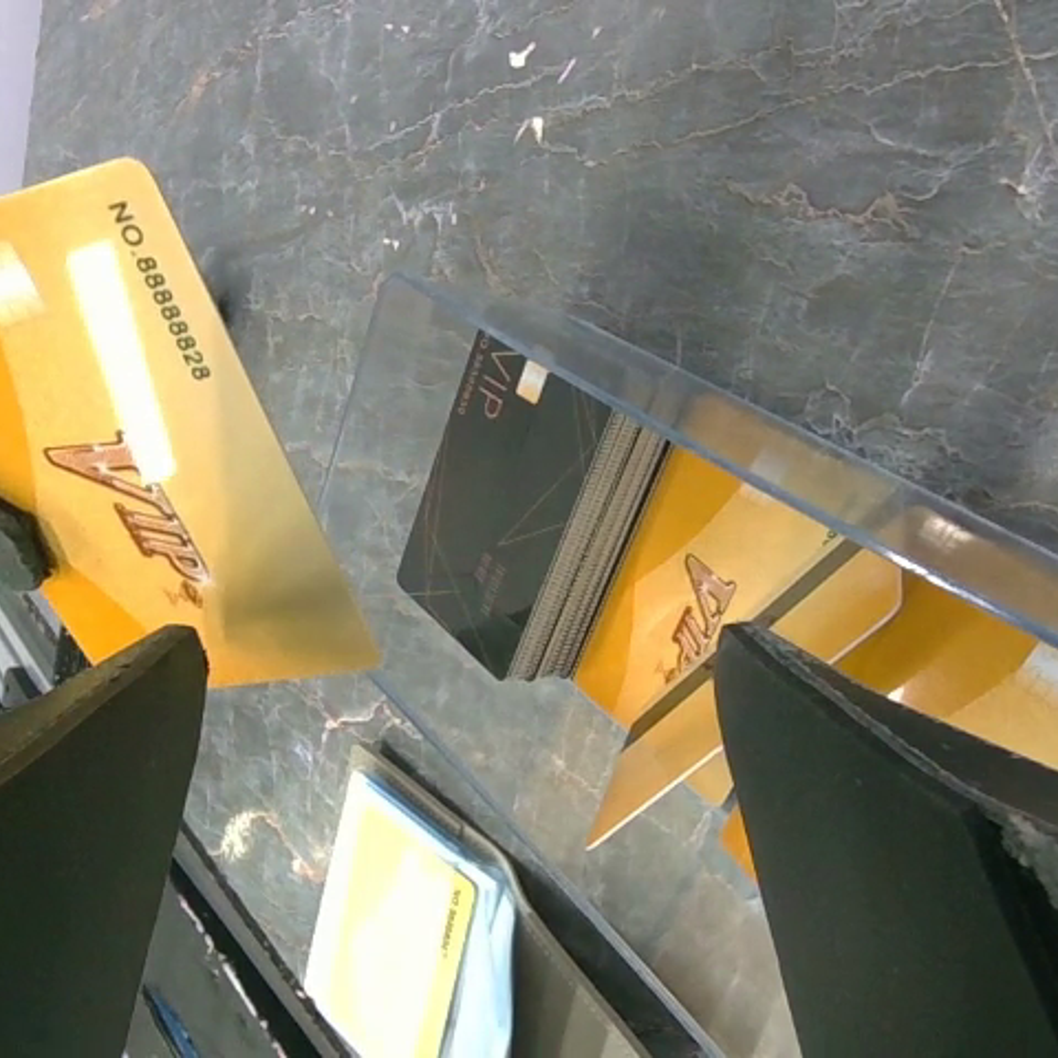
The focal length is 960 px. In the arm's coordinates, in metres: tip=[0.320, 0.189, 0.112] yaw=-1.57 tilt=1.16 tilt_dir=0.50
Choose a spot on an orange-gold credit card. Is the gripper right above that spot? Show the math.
Orange-gold credit card: pixel (115, 419)
Going straight down, the gripper lands at: (799, 622)
Error right in the picture ≈ -0.022 m
Error up in the picture ≈ 0.033 m
Picture right, in the arm's axes = (cos(yaw), sin(yaw)) = (cos(-1.57), sin(-1.57)) = (0.001, -1.000)
Picture up, in the arm's axes = (-sin(yaw), cos(yaw)) = (1.000, 0.001)
Move = error right × picture right + error up × picture up = -0.022 × (0.001, -1.000) + 0.033 × (1.000, 0.001) = (0.033, 0.022) m
Goal = tip + move = (0.320, 0.189) + (0.033, 0.022) = (0.353, 0.211) m
Distance to move = √(0.033² + 0.022²) = 0.040 m
Lined up (within 0.02 m)? 0.040 ≥ 0.02, so no
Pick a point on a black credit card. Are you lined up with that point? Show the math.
Black credit card: pixel (499, 503)
Going straight down, the gripper lands at: (799, 622)
Error right in the picture ≈ -0.068 m
Error up in the picture ≈ 0.030 m
Picture right, in the arm's axes = (cos(yaw), sin(yaw)) = (cos(-1.57), sin(-1.57)) = (0.001, -1.000)
Picture up, in the arm's axes = (-sin(yaw), cos(yaw)) = (1.000, 0.001)
Move = error right × picture right + error up × picture up = -0.068 × (0.001, -1.000) + 0.030 × (1.000, 0.001) = (0.030, 0.068) m
Goal = tip + move = (0.320, 0.189) + (0.030, 0.068) = (0.350, 0.257) m
Distance to move = √(0.030² + 0.068²) = 0.074 m
Lined up (within 0.02 m)? 0.074 ≥ 0.02, so no
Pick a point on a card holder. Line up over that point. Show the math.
Card holder: pixel (408, 926)
Going straight down, the gripper lands at: (799, 622)
Error right in the picture ≈ -0.135 m
Error up in the picture ≈ -0.102 m
Picture right, in the arm's axes = (cos(yaw), sin(yaw)) = (cos(-1.57), sin(-1.57)) = (0.001, -1.000)
Picture up, in the arm's axes = (-sin(yaw), cos(yaw)) = (1.000, 0.001)
Move = error right × picture right + error up × picture up = -0.135 × (0.001, -1.000) + (-0.102) × (1.000, 0.001) = (-0.102, 0.135) m
Goal = tip + move = (0.320, 0.189) + (-0.102, 0.135) = (0.218, 0.324) m
Distance to move = √((-0.102)² + 0.135²) = 0.169 m
Lined up before the move (within 0.02 m)? 0.169 ≥ 0.02, so no
